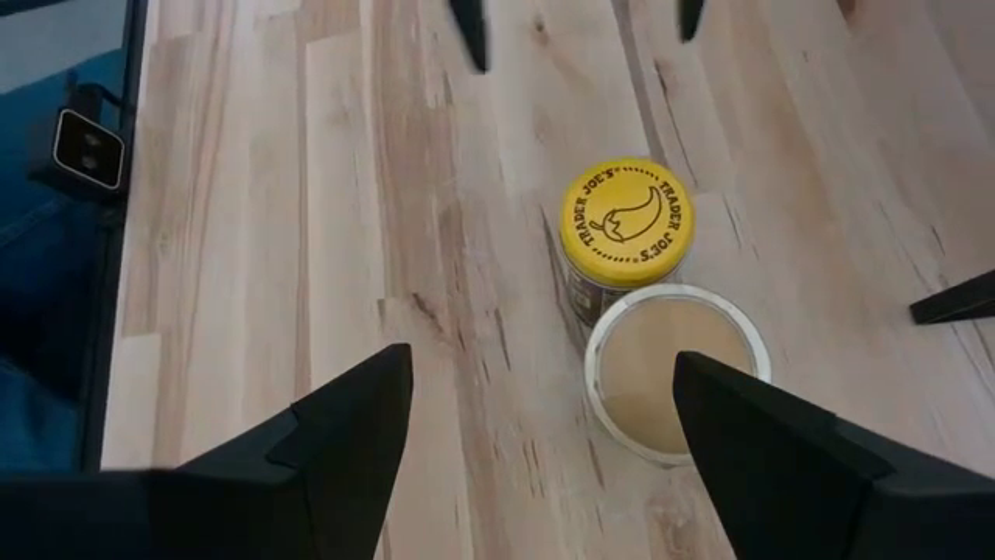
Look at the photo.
(1) Reading the image from its top edge downward, does the tan-lidded jar at <672, 318> come before the yellow jar at <627, 218>?
A: no B: yes
Solution: A
(2) Scanning the photo from top to bottom, which of the tan-lidded jar at <672, 318> or the yellow jar at <627, 218> would you reach first?
A: the yellow jar B: the tan-lidded jar
Solution: A
